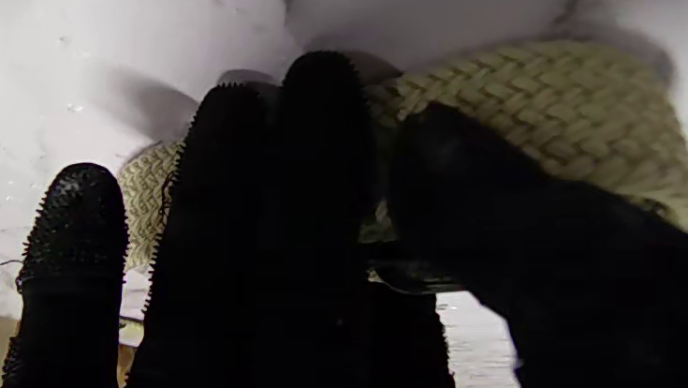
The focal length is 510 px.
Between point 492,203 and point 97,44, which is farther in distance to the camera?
point 97,44

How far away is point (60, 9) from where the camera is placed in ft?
0.32

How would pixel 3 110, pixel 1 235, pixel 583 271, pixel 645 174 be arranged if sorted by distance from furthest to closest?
pixel 1 235 > pixel 3 110 > pixel 645 174 > pixel 583 271

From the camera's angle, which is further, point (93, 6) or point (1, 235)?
point (1, 235)

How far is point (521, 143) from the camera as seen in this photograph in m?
0.10

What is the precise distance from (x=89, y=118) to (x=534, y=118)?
112 mm

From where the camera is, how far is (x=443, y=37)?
10.4 cm

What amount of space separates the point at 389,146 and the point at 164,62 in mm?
55

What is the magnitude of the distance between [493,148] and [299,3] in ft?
0.15

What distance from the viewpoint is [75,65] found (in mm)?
113

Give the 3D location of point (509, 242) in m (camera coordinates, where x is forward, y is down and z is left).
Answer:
(0.074, 0.006, -0.022)

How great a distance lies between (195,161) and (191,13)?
0.03 m

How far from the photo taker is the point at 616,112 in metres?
0.10

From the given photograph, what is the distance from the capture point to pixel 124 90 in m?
0.12

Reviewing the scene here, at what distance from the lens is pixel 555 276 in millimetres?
68

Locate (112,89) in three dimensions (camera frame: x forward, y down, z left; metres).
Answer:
(0.122, -0.027, 0.059)

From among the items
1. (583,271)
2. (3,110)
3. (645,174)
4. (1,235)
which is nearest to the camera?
(583,271)

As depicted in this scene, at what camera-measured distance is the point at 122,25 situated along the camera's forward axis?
10.2cm

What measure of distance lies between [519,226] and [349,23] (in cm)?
5.2

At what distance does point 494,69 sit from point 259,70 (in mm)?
50

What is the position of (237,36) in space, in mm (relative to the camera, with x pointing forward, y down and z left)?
(105, -33, 23)

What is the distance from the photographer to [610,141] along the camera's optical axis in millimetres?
95
